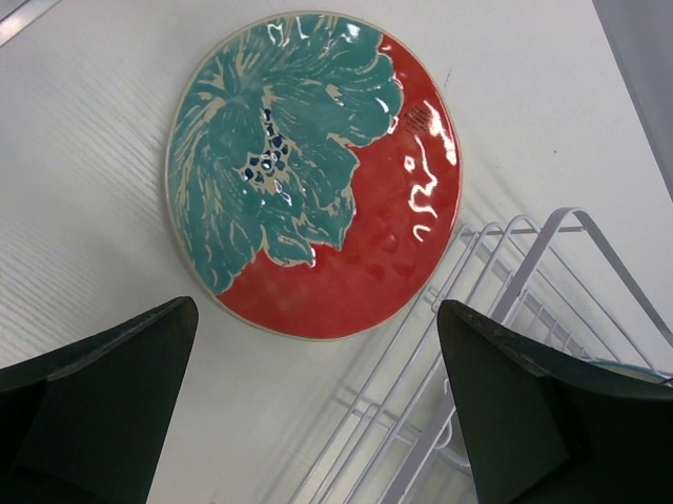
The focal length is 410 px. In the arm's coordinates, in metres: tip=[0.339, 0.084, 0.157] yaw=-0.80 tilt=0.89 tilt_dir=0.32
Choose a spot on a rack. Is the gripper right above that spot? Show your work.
Rack: pixel (506, 305)
Spot straight below the gripper: (231, 265)
Offset right in the image ≈ 0.131 m
Offset up in the image ≈ -0.019 m
Image right, in the arm's axes = (cos(yaw), sin(yaw)) = (cos(-0.80), sin(-0.80)) = (0.697, -0.717)
Image up, in the arm's axes = (-sin(yaw), cos(yaw)) = (0.717, 0.697)
Move = offset right × image right + offset up × image up = 0.131 × (0.697, -0.717) + (-0.019) × (0.717, 0.697) = (0.078, -0.107) m
Goal = tip + move = (0.339, 0.084) + (0.078, -0.107) = (0.417, -0.023) m
Length of the move = √(0.078² + (-0.107)²) = 0.132 m
Lined up (within 0.02 m)? 0.132 ≥ 0.02, so no
